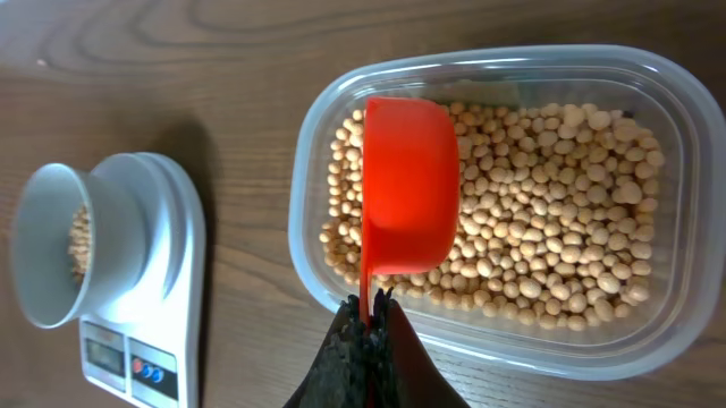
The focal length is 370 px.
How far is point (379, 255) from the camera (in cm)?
9.6
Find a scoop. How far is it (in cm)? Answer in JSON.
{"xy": [410, 142], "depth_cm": 9.8}
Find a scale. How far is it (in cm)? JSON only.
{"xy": [140, 334], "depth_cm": 31.2}
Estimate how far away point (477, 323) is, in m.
0.151
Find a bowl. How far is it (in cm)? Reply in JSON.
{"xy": [64, 188], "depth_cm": 29.4}
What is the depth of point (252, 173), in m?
0.291
